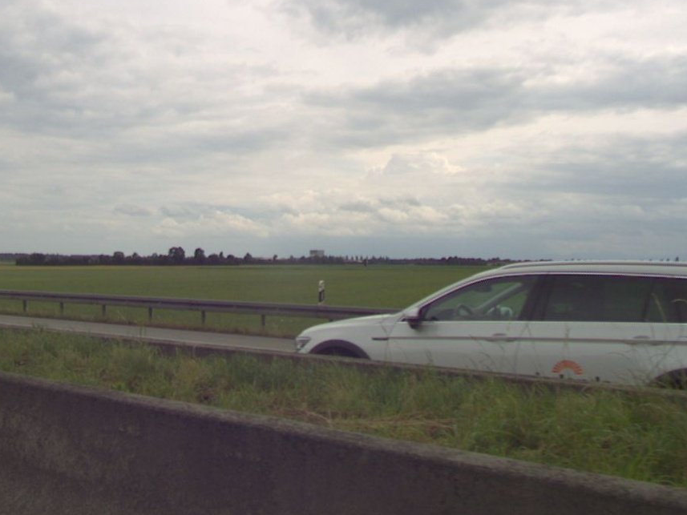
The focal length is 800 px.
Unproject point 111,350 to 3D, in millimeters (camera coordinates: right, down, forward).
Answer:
(-4336, 1679, 14479)

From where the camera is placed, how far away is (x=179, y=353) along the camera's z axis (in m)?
14.5

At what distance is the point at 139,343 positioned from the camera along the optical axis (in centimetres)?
1643

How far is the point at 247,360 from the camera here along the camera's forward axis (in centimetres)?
1362

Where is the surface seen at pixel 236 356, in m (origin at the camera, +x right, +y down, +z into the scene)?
(-1.92, 1.70, 14.08)

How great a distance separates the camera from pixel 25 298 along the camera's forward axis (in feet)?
80.8

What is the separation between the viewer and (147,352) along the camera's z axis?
1426 cm

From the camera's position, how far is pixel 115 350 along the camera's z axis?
47.8 ft

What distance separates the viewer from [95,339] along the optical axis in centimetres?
1696

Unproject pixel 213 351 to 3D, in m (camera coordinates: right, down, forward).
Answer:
(-2.50, 1.73, 15.12)

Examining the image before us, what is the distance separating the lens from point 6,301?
25.0 metres

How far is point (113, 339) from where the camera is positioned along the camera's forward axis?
17066mm
